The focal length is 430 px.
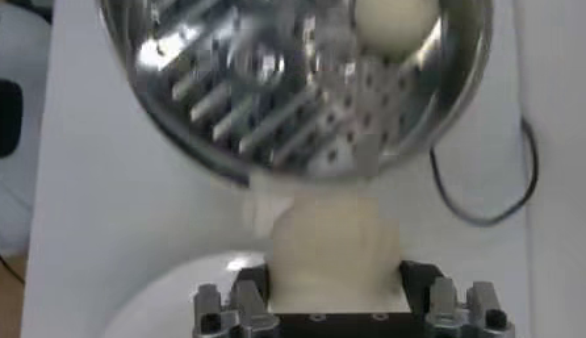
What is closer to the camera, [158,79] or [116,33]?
[116,33]

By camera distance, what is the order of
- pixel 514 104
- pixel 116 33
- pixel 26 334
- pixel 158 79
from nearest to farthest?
pixel 116 33 → pixel 158 79 → pixel 26 334 → pixel 514 104

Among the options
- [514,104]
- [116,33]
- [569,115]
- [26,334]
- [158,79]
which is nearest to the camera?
[116,33]

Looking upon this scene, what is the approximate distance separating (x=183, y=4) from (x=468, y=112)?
0.380 meters

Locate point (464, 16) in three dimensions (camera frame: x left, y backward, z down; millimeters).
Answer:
(-143, -352, -127)

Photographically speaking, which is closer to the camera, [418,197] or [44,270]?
[44,270]

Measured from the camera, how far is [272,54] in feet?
1.237

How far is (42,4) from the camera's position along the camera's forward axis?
1182mm

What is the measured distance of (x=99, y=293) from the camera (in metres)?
0.465

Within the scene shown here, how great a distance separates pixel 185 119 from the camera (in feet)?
1.175

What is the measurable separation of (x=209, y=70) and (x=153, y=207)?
0.191m

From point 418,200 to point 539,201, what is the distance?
0.167 m

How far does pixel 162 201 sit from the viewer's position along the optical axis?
488 millimetres

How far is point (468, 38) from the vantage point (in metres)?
0.345

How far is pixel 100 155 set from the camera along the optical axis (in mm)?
487

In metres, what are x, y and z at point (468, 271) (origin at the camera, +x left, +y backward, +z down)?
(-0.220, -0.527, 0.128)

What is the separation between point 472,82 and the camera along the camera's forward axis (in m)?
0.325

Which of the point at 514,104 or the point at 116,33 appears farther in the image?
the point at 514,104

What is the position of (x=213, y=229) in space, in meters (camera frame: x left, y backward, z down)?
(0.088, -0.492, 0.068)

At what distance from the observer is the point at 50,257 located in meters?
0.463

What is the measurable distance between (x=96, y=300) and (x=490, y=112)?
1.728ft

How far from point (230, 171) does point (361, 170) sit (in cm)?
9.5

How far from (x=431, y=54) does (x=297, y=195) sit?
184 millimetres
